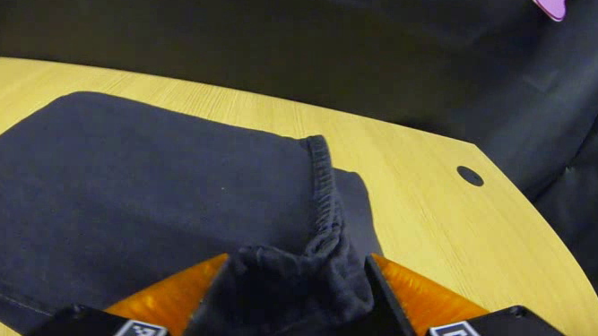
### What's farther from the viewpoint: the point at [472, 31] or the folded jeans at pixel [128, 197]?
the point at [472, 31]

### what depth is the point at [407, 184] at
32.8 cm

### How far back from the lens is the point at [97, 56]?
32.1 cm

